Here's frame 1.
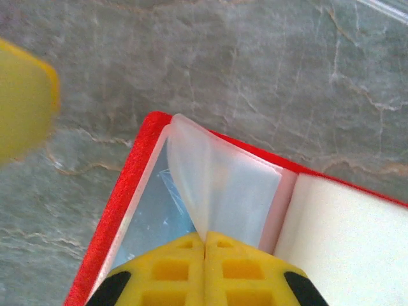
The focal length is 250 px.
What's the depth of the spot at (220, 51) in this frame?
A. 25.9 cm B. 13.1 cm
B

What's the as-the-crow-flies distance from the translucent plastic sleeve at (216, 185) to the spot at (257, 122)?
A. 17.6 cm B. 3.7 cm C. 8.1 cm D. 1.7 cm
B

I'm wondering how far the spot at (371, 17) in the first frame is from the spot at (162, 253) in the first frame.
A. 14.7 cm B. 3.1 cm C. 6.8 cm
A

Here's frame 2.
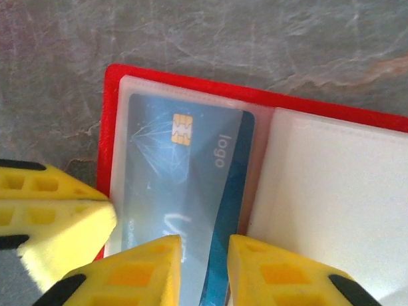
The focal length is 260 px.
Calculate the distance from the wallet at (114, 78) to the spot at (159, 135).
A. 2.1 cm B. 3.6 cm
B

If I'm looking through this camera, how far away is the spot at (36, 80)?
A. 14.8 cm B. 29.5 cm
A

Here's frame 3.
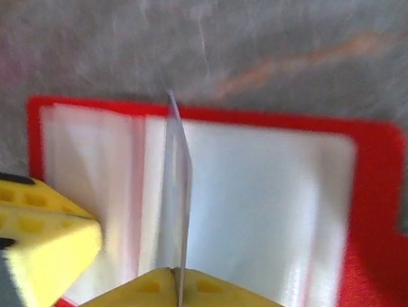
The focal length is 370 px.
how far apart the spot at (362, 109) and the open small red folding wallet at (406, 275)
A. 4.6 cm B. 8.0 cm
A

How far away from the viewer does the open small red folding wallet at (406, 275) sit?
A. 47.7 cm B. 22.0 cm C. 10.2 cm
C

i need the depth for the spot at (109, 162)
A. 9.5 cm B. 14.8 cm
B

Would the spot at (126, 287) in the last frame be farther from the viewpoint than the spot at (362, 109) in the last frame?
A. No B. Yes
A

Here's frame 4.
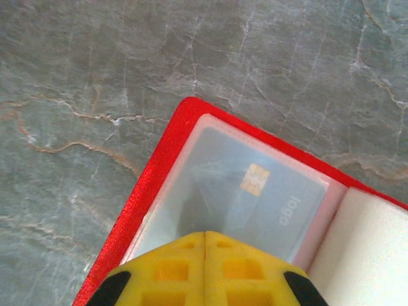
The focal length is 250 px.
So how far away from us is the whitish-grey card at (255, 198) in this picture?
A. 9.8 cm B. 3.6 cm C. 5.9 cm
A

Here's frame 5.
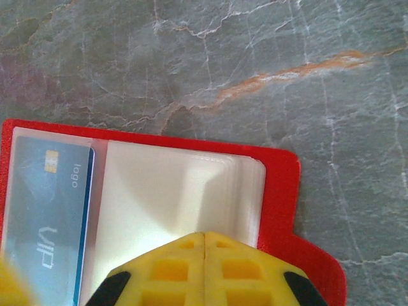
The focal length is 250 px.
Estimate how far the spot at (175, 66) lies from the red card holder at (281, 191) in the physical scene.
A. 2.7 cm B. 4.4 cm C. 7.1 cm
C

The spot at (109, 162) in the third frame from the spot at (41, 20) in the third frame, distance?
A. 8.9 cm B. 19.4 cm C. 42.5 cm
A

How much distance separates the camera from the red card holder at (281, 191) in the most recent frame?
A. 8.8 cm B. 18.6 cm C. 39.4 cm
A

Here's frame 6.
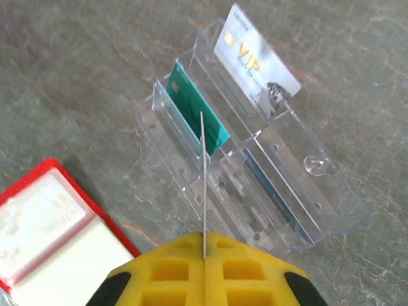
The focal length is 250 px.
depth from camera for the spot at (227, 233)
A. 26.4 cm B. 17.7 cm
A

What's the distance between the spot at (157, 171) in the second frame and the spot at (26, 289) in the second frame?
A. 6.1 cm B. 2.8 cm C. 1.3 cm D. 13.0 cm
A

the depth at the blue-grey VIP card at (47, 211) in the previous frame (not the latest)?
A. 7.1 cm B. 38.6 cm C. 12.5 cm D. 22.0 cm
C

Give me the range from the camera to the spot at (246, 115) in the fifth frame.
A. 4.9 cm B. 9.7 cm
B

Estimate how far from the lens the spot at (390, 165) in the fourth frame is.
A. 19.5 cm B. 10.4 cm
B

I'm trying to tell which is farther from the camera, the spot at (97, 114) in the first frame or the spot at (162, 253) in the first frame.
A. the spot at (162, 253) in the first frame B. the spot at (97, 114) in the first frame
B

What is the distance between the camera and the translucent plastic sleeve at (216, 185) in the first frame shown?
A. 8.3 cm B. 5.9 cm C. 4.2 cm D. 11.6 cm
D

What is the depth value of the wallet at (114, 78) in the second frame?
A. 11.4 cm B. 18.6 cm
A

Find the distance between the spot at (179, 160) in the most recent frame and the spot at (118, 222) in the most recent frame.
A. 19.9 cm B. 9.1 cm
B

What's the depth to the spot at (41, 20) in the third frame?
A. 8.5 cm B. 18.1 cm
B

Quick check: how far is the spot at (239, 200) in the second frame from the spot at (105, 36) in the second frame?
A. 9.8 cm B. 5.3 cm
A

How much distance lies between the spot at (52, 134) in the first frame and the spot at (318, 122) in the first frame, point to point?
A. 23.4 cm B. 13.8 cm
B

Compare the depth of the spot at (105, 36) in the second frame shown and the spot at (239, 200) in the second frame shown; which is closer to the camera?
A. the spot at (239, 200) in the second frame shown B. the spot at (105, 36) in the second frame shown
A

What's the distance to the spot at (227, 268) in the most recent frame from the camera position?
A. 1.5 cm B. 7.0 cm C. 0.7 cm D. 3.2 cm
B

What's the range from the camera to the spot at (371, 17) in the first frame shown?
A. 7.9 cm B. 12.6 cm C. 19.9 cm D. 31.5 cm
B

